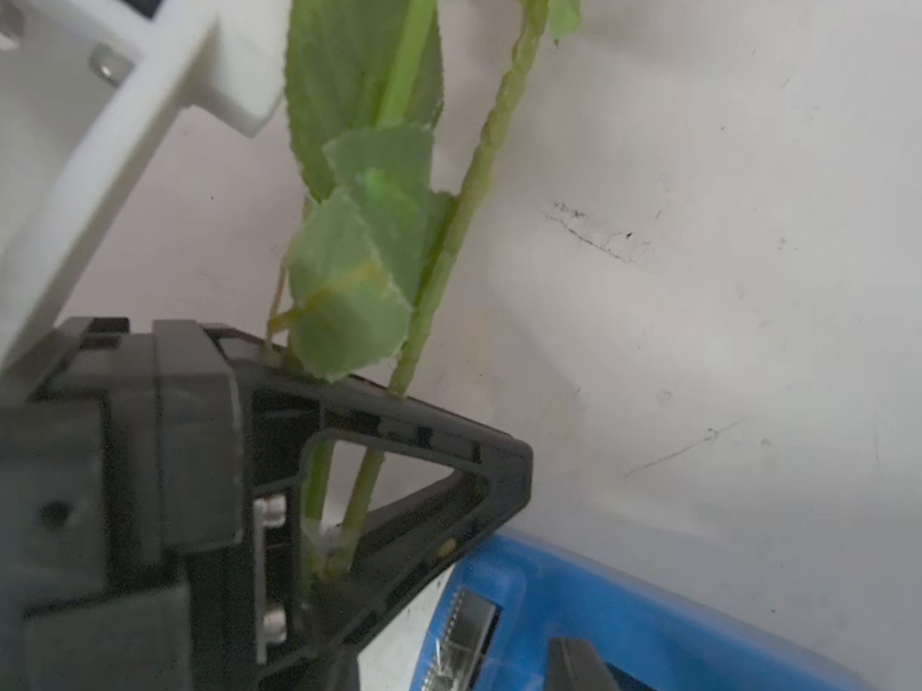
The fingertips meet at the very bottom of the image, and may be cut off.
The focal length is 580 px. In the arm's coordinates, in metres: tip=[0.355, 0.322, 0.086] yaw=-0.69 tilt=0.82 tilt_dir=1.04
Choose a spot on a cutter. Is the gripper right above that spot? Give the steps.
Cutter: pixel (459, 651)
Spot straight below the gripper: (441, 636)
Gap right in the image: about 0.004 m
Gap up in the image: about -0.003 m
Image right, in the arm's axes = (cos(yaw), sin(yaw)) = (cos(-0.69), sin(-0.69)) = (0.771, -0.637)
Image up, in the arm's axes = (-sin(yaw), cos(yaw)) = (0.637, 0.771)
Move = gap right * image right + gap up * image up = 0.004 * (0.771, -0.637) + (-0.003) * (0.637, 0.771) = (0.001, -0.005) m
New position = tip + move = (0.355, 0.322) + (0.001, -0.005) = (0.356, 0.317) m
Length of the move = sqrt(0.001^2 + (-0.005)^2) = 0.005 m
Lined up (within 0.02 m)? 0.005 < 0.02, so yes
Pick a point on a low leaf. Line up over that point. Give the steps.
Low leaf: pixel (343, 296)
Spot straight below the gripper: (441, 636)
Gap right in the image: about -0.010 m
Gap up in the image: about 0.056 m
Image right, in the arm's axes = (cos(yaw), sin(yaw)) = (cos(-0.69), sin(-0.69)) = (0.771, -0.637)
Image up, in the arm's axes = (-sin(yaw), cos(yaw)) = (0.637, 0.771)
Move = gap right * image right + gap up * image up = -0.010 * (0.771, -0.637) + 0.056 * (0.637, 0.771) = (0.028, 0.050) m
New position = tip + move = (0.355, 0.322) + (0.028, 0.050) = (0.383, 0.372) m
Length of the move = sqrt(0.028^2 + 0.050^2) = 0.057 m
Lined up before the move (within 0.02 m)? 0.057 >= 0.02, so no
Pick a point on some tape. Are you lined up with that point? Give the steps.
Tape: pixel (708, 669)
Spot straight below the gripper: (441, 636)
Gap right in the image: about 0.056 m
Gap up in the image: about -0.003 m
Image right, in the arm's axes = (cos(yaw), sin(yaw)) = (cos(-0.69), sin(-0.69)) = (0.771, -0.637)
Image up, in the arm's axes = (-sin(yaw), cos(yaw)) = (0.637, 0.771)
Move = gap right * image right + gap up * image up = 0.056 * (0.771, -0.637) + (-0.003) * (0.637, 0.771) = (0.041, -0.038) m
New position = tip + move = (0.355, 0.322) + (0.041, -0.038) = (0.396, 0.284) m
Length of the move = sqrt(0.041^2 + (-0.038)^2) = 0.056 m
Lined up (within 0.02 m)? 0.056 >= 0.02, so no
